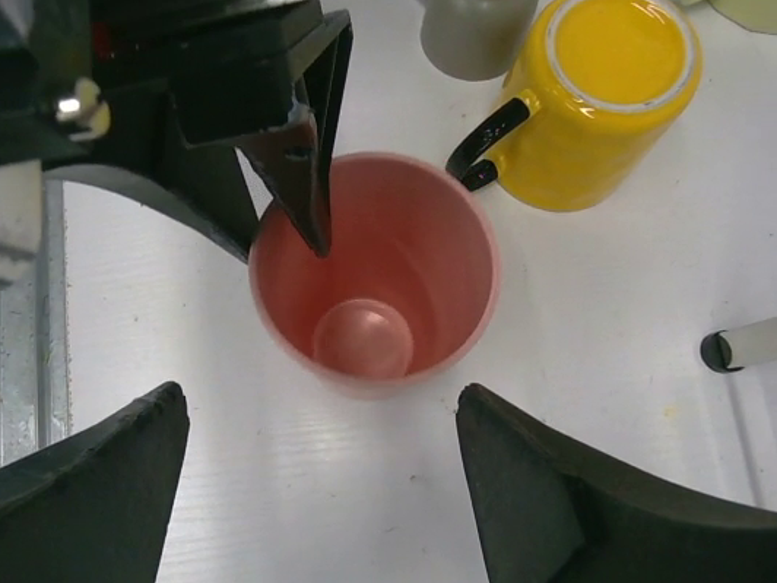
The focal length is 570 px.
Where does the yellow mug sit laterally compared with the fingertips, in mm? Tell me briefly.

About 132 millimetres right.

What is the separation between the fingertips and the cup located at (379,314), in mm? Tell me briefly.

177 millimetres.

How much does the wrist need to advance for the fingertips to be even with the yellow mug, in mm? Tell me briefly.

Looks like 181 millimetres.

